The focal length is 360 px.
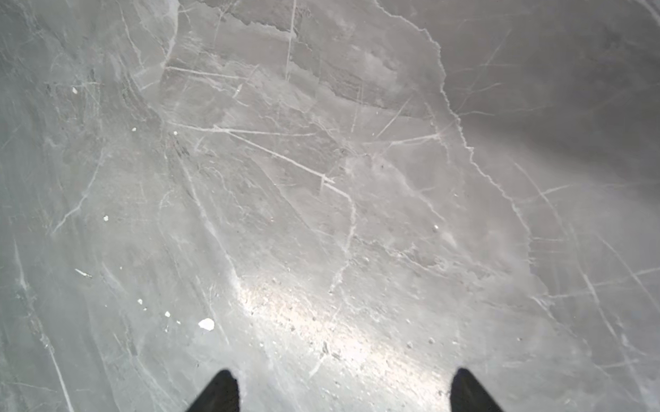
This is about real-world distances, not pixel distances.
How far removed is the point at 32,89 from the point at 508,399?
43.2 centimetres

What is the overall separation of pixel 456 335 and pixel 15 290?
38.3 centimetres

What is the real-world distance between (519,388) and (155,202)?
0.276 meters

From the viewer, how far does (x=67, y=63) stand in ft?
0.987

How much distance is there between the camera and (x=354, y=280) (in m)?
0.237

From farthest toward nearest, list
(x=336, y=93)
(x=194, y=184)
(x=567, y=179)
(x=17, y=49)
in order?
(x=17, y=49)
(x=194, y=184)
(x=336, y=93)
(x=567, y=179)

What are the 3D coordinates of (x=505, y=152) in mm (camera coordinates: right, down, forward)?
(102, -29, 203)

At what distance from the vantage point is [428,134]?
0.705 ft

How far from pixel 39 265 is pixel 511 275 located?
1.254 ft

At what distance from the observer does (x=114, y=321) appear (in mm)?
304

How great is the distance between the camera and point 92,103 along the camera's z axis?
0.970 ft

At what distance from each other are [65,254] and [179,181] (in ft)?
0.441

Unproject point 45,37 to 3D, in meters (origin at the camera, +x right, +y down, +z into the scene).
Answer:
(-0.245, -0.137, 0.307)

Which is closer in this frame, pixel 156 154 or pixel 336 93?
pixel 336 93

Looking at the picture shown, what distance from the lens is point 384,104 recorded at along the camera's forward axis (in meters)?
0.222

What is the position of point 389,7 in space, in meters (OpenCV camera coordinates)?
(0.038, -0.117, 0.216)

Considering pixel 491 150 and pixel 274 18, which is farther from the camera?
pixel 274 18

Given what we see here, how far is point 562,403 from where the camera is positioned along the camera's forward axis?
0.672 feet

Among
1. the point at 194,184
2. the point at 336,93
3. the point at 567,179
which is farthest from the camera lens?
the point at 194,184

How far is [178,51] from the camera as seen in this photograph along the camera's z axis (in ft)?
0.873

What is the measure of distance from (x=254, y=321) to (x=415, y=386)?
0.381 feet

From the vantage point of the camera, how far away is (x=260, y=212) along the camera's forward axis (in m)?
0.254

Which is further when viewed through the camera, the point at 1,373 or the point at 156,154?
the point at 1,373
